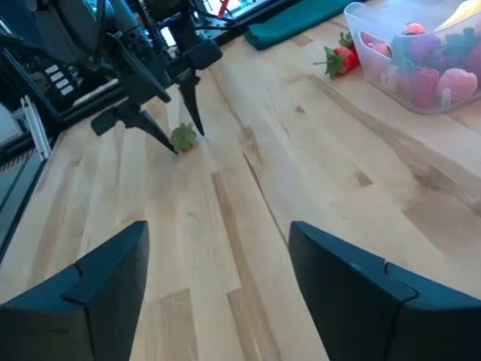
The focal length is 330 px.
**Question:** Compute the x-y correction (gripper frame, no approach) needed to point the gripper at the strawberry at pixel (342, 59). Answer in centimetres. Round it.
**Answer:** right: 16 cm, up: 5 cm

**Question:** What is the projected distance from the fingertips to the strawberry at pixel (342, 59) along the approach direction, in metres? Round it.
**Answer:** roughly 0.32 m

